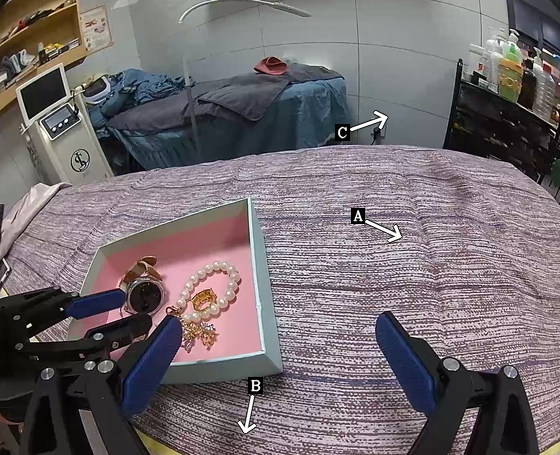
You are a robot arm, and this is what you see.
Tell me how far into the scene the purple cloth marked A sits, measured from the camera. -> 21.1 cm
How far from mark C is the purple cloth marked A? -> 113.4 cm
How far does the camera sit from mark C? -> 108.3 cm
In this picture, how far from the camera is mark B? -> 11.9 cm
